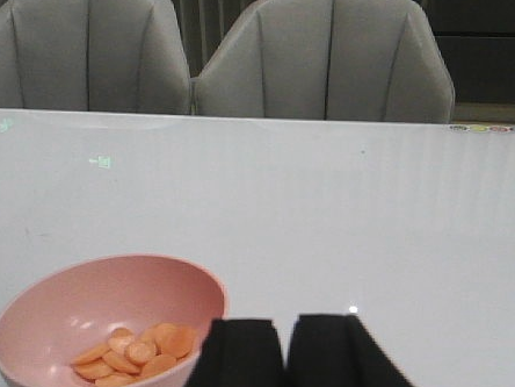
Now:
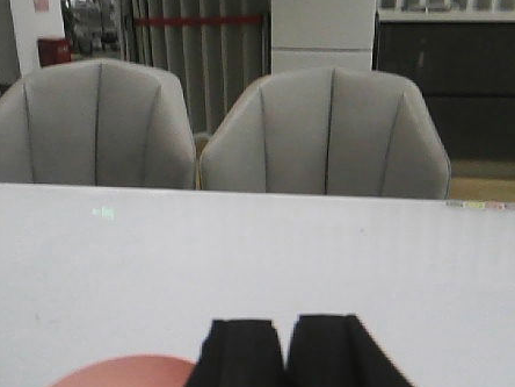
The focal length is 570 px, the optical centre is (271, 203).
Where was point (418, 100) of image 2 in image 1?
[422, 23]
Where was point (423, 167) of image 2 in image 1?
[427, 93]
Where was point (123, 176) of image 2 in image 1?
[116, 104]
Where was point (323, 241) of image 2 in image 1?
[322, 161]
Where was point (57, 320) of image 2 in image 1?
[47, 233]
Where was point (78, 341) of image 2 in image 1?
[69, 252]
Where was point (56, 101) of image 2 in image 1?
[44, 25]
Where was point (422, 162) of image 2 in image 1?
[426, 87]
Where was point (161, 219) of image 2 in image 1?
[155, 140]
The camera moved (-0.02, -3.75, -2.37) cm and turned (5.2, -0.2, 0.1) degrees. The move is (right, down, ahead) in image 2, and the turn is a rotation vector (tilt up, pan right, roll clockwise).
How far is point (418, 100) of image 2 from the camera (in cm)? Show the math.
In image 1: (422, 23)
Lens distortion: small
With the camera's turn undone = (422, 23) rotated by (-5.2, 0.2, -0.1) degrees = (420, 78)
Disparity in y = 78 - 100 = -22 px
Pixels from centre = 78 - 203 = -125 px
Depth = (focal length * move down - pixels from centre * move ahead) / disparity = (570 * (-3.75) - (-125) * (-2.37)) / (-22) = (-2137.5 - 296.25) / (-22) = -2433.75 / (-22) = 110.6 cm
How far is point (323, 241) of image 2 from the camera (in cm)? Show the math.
In image 1: (322, 161)
Lens distortion: small
With the camera's turn undone = (322, 161) rotated by (-5.2, 0.2, -0.1) degrees = (324, 213)
Disparity in y = 213 - 241 = -28 px
Pixels from centre = 213 - 203 = 10 px
Depth = (focal length * move down - pixels from centre * move ahead) / disparity = (570 * (-3.75) - 10 * (-2.37)) / (-28) = (-2137.5 - (-23.7)) / (-28) = -2113.8 / (-28) = 75.5 cm
